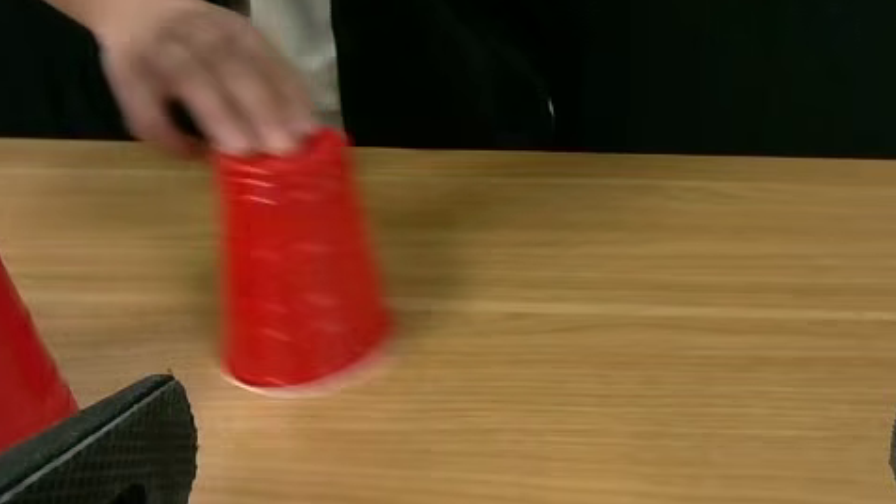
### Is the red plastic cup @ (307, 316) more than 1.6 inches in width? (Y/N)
Y.

